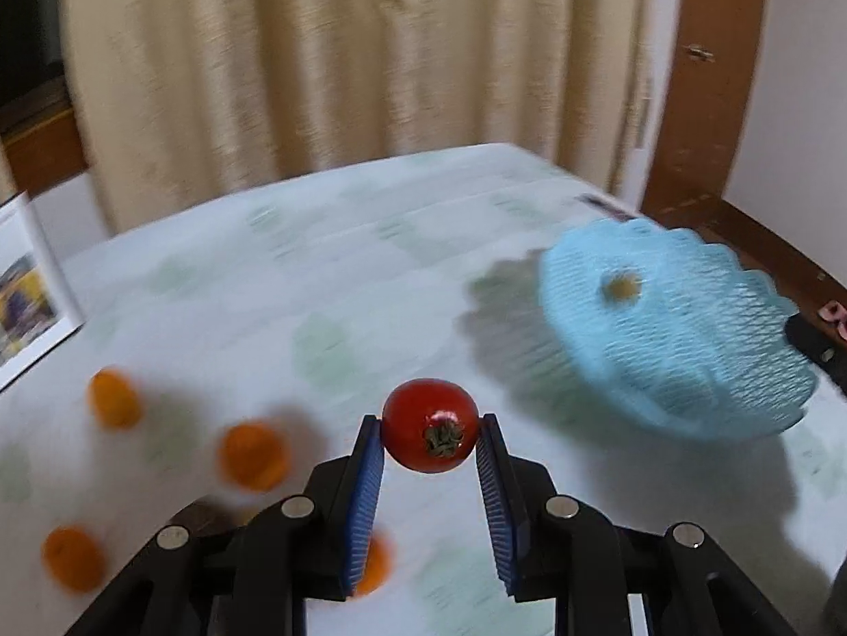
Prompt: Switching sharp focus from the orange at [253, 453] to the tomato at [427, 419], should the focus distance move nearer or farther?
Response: Nearer

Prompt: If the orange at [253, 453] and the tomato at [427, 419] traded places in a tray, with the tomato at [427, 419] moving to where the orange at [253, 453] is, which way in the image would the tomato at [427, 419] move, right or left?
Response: Left

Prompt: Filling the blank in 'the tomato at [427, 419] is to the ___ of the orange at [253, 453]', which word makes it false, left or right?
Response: Left

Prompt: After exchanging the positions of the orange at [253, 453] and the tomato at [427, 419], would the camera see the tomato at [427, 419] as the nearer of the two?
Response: No

